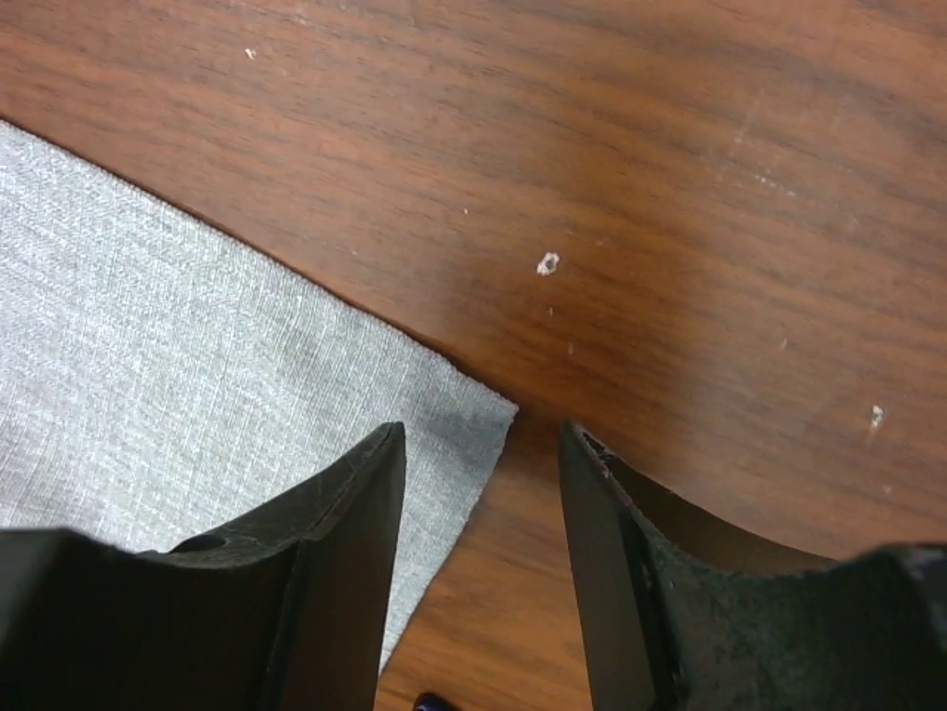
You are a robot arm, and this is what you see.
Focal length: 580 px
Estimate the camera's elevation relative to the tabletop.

14 centimeters

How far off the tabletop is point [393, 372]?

0 centimeters

